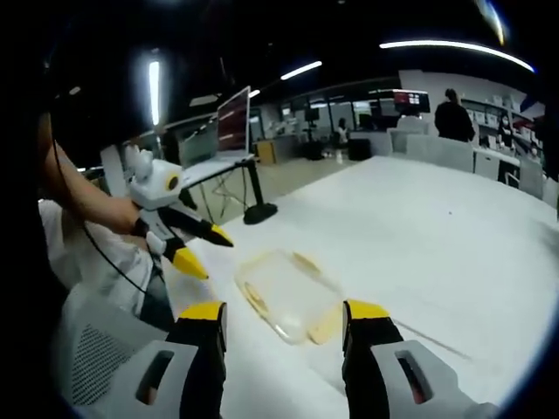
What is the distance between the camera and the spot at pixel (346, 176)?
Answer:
~718 mm.
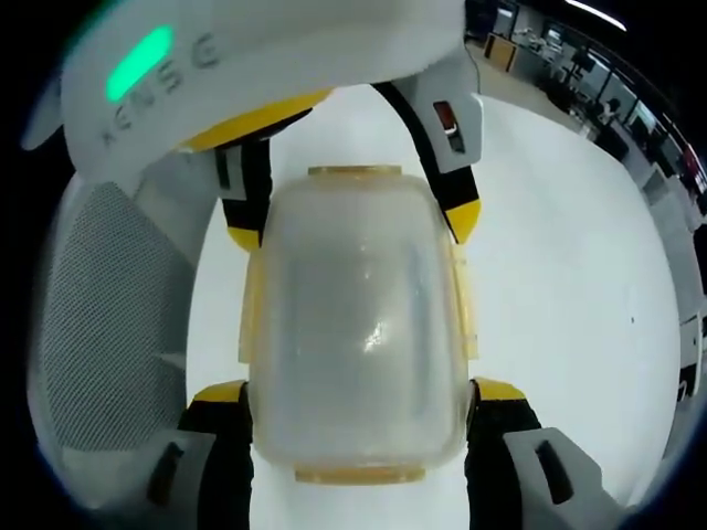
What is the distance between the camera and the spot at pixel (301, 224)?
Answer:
~148 mm.
